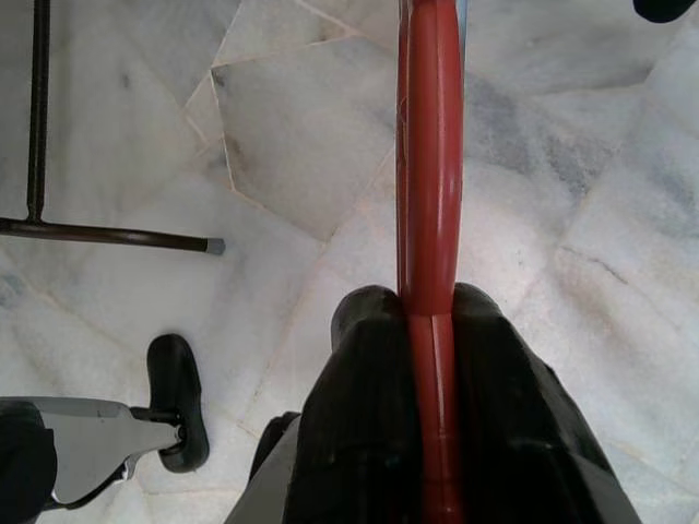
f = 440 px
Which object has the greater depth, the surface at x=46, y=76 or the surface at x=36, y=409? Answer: The surface at x=46, y=76.
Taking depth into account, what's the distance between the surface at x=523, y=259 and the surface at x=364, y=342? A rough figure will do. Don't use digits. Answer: Sixty centimetres.
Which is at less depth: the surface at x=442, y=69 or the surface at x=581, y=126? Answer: The surface at x=442, y=69.
